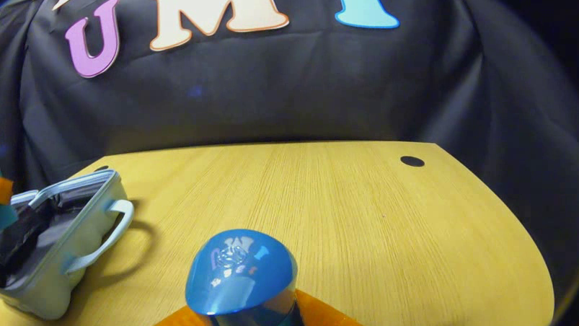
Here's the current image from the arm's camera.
### Which one's nearer, the spot at <304, 171> or the blue-capped bottle at <243, 282>? Return JSON.
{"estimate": "blue-capped bottle at <243, 282>"}

### Is the spot at <429, 112> in excess of 80 cm from the lens? Return JSON.
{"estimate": false}

### What is the distance between the camera and the spot at <192, 55> (centimeters)? Return JSON.
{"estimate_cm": 51.9}

